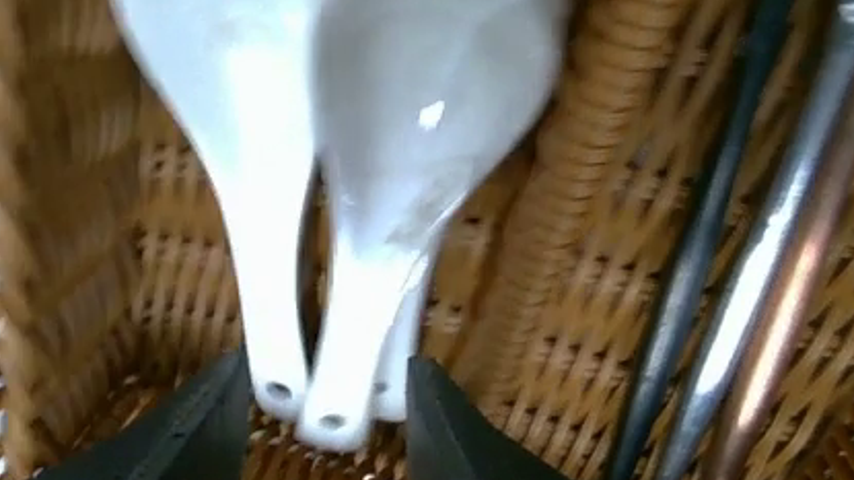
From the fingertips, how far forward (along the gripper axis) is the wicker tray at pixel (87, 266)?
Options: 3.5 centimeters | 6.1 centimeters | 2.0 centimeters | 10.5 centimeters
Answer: 3.5 centimeters
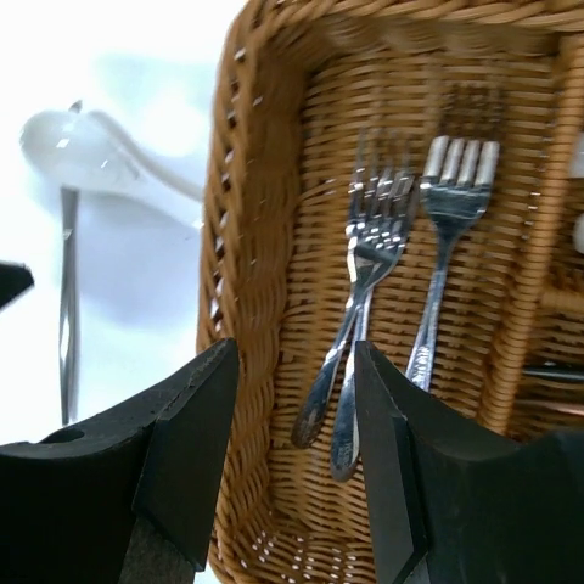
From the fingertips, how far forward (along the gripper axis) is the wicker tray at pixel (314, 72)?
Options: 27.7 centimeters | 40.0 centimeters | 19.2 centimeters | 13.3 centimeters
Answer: 13.3 centimeters
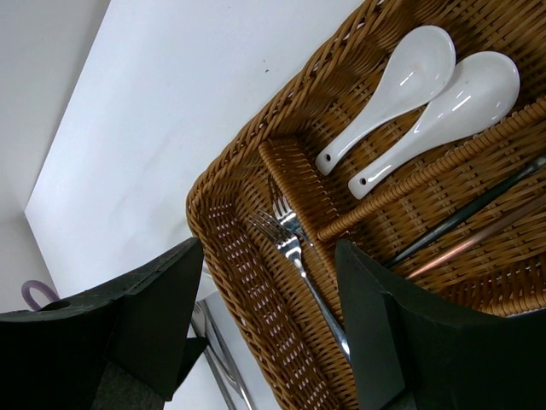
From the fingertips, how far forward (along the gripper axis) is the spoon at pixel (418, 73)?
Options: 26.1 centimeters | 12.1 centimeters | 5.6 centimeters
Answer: 12.1 centimeters
